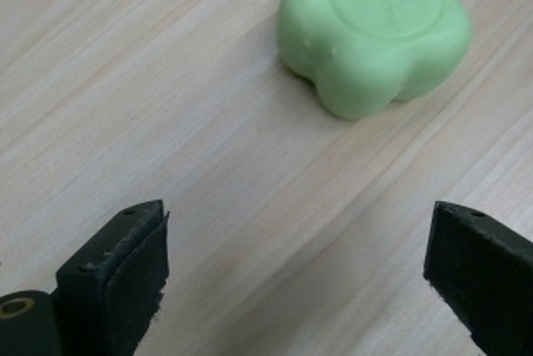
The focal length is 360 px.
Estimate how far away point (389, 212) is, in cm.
13.8
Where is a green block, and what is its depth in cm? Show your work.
Location: (374, 45)
Edge pixels: (283, 59), (460, 59)
Apparent size = 460 - 283 = 177 px
Real size ~ 6.0 cm
Distance = focal length * real size / apparent size = 360 * 6.0 / 177 = 12.2 cm
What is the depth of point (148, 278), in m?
0.082
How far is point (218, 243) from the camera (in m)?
0.133
